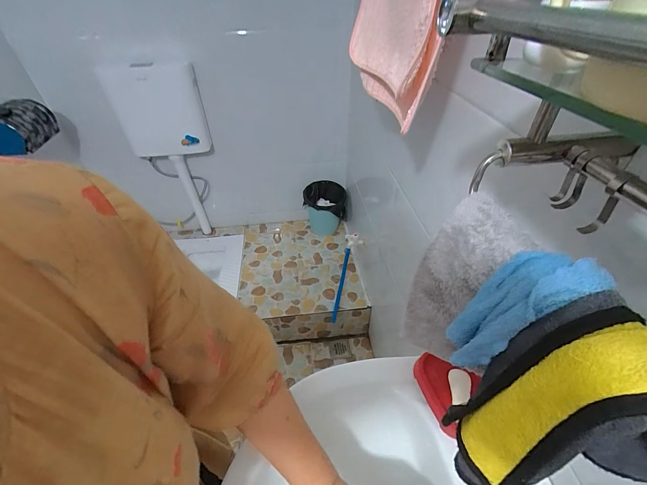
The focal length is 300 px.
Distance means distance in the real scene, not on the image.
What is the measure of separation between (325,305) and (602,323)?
1299 mm

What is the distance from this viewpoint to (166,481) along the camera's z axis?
0.794 feet

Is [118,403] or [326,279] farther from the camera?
[326,279]

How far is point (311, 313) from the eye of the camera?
1.406 m

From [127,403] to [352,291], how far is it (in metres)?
1.329

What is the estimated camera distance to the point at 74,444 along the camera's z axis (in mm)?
174

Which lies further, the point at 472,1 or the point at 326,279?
the point at 326,279

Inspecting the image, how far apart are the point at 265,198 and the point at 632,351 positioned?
1812 millimetres

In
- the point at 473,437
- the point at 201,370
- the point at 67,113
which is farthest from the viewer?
the point at 67,113

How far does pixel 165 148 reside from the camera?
1510 millimetres

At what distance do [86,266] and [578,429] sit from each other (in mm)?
296

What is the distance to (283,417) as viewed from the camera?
36.8 centimetres

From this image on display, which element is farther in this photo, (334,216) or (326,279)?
(334,216)

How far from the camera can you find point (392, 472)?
52.8 cm

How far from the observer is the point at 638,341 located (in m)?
0.151

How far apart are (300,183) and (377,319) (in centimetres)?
87.1

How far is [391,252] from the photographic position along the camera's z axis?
1.608m

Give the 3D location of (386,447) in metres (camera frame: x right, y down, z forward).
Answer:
(0.112, 0.363, 0.534)

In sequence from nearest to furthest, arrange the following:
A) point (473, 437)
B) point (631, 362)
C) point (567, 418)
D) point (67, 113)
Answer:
point (631, 362) < point (567, 418) < point (473, 437) < point (67, 113)

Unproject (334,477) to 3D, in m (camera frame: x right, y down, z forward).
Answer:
(0.013, 0.284, 0.363)

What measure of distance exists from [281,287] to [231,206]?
67.6 cm

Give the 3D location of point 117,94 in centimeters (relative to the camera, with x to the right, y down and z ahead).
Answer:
(-93.8, -67.0, 136.6)

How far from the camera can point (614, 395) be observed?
0.150 metres
